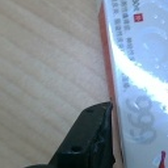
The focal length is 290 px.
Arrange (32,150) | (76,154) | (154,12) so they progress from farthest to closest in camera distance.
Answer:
(32,150) → (154,12) → (76,154)

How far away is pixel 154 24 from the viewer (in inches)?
3.67

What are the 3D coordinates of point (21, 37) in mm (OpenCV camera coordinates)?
(-27, -20, 138)

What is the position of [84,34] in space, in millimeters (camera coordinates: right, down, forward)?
(1, -22, 134)

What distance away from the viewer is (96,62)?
13.0 cm

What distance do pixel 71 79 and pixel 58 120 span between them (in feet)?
0.06

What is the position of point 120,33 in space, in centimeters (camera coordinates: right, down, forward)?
(1.2, -1.7, 9.5)

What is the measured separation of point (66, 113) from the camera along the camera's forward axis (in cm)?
12.6

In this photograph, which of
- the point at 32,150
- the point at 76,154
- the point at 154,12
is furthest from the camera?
the point at 32,150

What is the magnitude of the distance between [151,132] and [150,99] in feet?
0.03

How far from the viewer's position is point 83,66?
0.427 feet

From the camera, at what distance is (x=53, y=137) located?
124mm

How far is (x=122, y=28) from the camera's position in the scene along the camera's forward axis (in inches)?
3.74

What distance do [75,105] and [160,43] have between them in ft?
0.17

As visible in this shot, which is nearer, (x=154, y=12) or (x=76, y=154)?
(x=76, y=154)

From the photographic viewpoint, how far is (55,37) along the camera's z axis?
136 mm

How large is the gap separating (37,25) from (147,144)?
0.08m

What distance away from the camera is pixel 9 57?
0.14 m

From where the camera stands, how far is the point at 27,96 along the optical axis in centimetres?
13.1

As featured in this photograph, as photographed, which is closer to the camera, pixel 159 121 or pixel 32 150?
pixel 159 121

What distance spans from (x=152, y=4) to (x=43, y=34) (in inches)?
2.29
